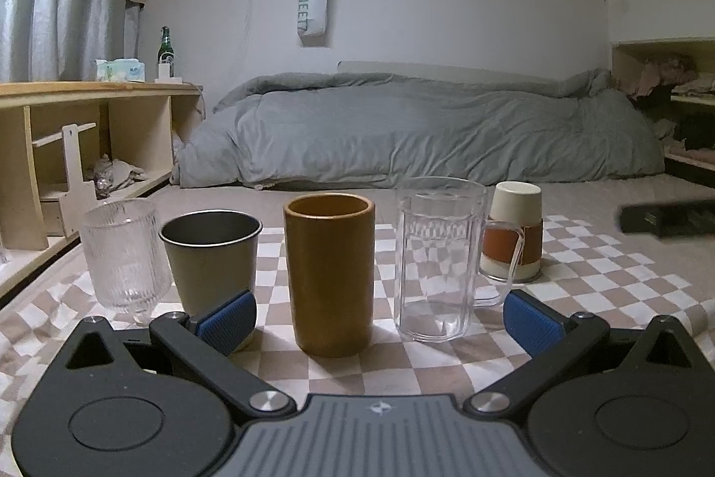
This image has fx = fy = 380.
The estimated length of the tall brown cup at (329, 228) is 135 millimetres.
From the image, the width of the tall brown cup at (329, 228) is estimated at 65 millimetres.
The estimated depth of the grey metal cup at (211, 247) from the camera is 238 millimetres.
